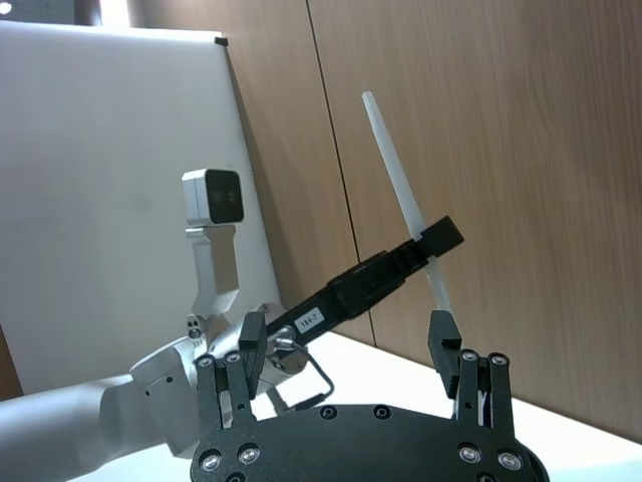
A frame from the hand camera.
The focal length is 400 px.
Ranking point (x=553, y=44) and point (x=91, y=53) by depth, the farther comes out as point (x=91, y=53).
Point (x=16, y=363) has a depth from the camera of 70.7 cm.
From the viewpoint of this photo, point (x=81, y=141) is 75.7 cm away.
